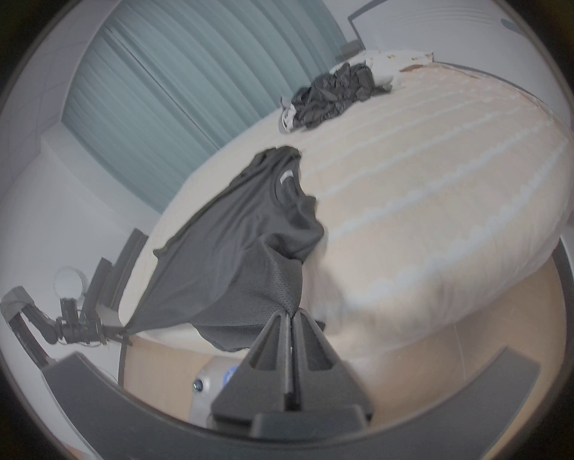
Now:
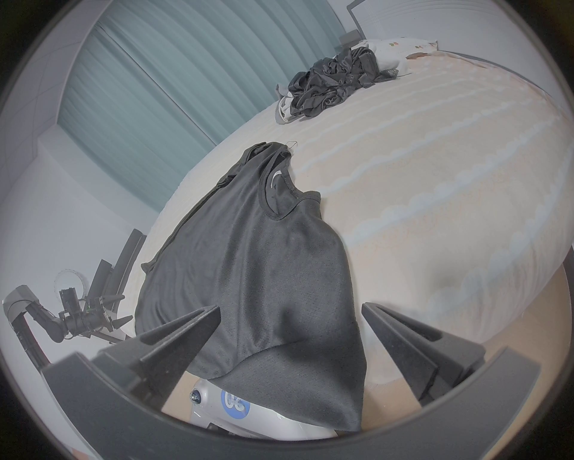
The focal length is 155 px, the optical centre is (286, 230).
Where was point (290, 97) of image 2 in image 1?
[292, 110]
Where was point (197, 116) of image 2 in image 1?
[201, 120]
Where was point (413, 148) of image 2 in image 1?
[394, 160]
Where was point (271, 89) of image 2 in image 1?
[274, 96]
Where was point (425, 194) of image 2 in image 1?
[399, 197]
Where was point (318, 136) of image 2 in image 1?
[317, 147]
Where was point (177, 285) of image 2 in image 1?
[189, 276]
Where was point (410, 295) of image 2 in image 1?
[383, 270]
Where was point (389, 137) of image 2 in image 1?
[376, 151]
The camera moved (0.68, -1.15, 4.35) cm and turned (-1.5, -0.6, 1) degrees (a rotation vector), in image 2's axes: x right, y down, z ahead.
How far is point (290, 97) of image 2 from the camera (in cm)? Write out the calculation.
In image 1: (292, 110)
Lens distortion: too large to triangulate
Estimated depth ≈ 37.2 cm
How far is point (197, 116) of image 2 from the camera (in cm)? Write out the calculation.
In image 1: (201, 120)
Lens distortion: too large to triangulate
Estimated depth ≈ 123.2 cm
